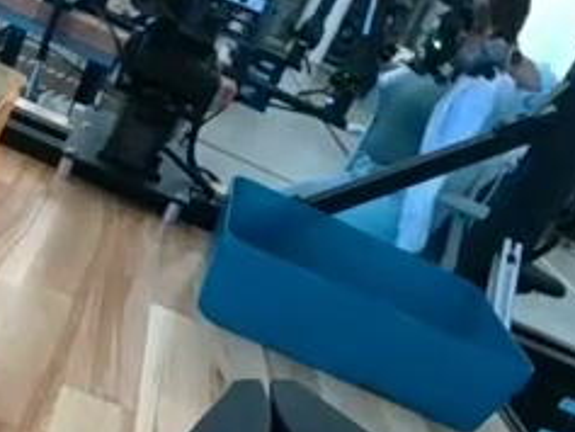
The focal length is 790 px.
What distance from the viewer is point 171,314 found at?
21.93 inches

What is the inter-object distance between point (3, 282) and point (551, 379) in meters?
0.601

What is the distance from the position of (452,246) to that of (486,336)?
0.137m

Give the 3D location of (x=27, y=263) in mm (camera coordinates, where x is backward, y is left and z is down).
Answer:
(-523, 178, 32)

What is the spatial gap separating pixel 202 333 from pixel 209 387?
0.228 ft

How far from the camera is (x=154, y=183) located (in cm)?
73.9

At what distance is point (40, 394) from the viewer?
0.394 metres

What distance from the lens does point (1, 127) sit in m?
0.690

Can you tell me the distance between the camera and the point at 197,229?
0.751 meters

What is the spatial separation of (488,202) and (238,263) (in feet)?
1.067

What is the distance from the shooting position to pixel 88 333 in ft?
1.563

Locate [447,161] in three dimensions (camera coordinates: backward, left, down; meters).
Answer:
(-0.760, -0.146, -0.049)

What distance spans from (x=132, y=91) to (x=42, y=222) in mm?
191

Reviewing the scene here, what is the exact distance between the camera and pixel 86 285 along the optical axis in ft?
1.753

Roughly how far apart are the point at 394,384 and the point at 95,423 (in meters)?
0.278

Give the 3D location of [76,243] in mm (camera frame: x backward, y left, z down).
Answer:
(-589, 162, 22)

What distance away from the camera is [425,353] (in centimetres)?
59.7

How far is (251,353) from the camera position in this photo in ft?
1.837
